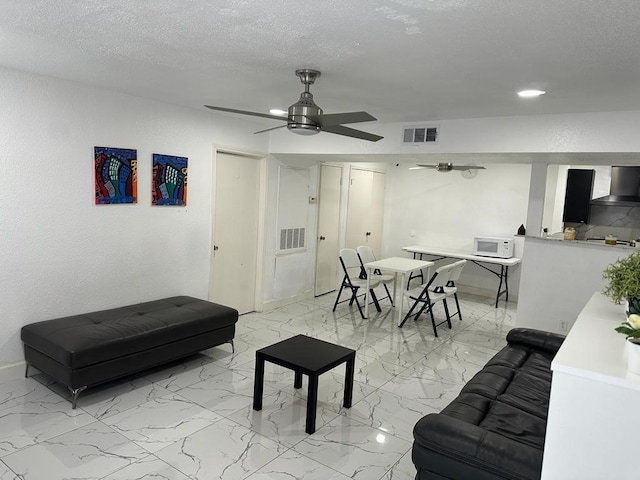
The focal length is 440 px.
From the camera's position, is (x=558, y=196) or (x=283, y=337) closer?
(x=283, y=337)

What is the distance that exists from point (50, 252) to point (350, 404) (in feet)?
8.63

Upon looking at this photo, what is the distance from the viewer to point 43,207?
11.3 ft

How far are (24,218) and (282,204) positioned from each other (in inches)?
118

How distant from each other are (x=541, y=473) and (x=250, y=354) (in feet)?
9.90

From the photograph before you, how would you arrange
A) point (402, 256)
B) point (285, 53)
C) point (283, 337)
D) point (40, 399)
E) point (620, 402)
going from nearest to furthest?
point (620, 402), point (285, 53), point (40, 399), point (283, 337), point (402, 256)

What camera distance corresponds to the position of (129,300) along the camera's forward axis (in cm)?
411

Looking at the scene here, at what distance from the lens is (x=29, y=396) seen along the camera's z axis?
3.20 metres

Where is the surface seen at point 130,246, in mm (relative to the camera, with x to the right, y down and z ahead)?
(-1742, 60, 4070)

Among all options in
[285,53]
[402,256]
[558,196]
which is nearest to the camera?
[285,53]

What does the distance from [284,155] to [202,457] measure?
3.77 metres

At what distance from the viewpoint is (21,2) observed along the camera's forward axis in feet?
6.41

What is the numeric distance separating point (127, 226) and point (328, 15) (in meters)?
2.90

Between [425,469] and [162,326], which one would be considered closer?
[425,469]

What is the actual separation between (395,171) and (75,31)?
6258 mm

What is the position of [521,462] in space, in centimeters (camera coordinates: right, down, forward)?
(79, 87, 174)

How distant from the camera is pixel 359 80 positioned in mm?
2963

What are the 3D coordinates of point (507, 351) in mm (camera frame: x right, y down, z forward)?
(1345, 800, 3176)

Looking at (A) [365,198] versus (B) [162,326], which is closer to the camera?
(B) [162,326]

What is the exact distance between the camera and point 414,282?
781 centimetres

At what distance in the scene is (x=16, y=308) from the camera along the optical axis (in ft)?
11.1

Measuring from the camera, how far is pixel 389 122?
4.55m

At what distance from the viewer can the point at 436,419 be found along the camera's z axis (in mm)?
2016
